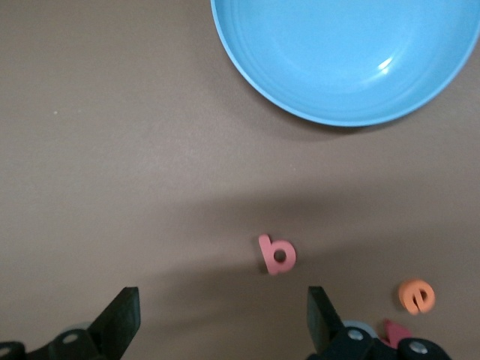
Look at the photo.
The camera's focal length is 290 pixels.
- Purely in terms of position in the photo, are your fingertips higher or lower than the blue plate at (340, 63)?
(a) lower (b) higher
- (a)
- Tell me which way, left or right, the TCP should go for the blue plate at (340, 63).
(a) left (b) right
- (b)
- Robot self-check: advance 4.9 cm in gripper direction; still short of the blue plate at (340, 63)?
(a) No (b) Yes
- (b)
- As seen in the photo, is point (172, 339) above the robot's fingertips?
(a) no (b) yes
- (a)
